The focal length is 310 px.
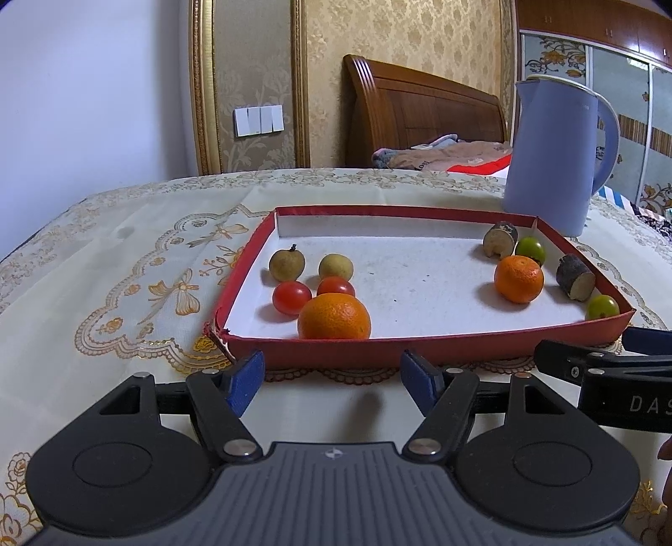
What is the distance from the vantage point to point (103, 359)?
0.596ft

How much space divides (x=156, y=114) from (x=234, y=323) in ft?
2.835

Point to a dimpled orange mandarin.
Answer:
(334, 317)

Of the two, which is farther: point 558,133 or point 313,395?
point 558,133

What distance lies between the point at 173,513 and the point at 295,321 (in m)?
0.185

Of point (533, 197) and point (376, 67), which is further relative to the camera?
point (376, 67)

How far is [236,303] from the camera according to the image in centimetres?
20.9

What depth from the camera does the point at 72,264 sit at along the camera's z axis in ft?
0.979

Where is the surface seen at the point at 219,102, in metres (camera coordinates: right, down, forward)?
(-0.330, -0.513, 0.769)

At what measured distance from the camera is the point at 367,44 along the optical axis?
1.078 m

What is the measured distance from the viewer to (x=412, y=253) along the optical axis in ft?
0.998

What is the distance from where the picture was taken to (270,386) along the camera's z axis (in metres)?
0.175

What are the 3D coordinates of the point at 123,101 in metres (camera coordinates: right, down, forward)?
(-0.590, -0.501, 0.632)

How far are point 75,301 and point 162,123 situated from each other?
29.58 inches

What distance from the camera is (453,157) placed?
1.168m

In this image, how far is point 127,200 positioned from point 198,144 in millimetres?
353

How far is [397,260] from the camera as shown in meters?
0.295

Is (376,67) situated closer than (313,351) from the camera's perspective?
No
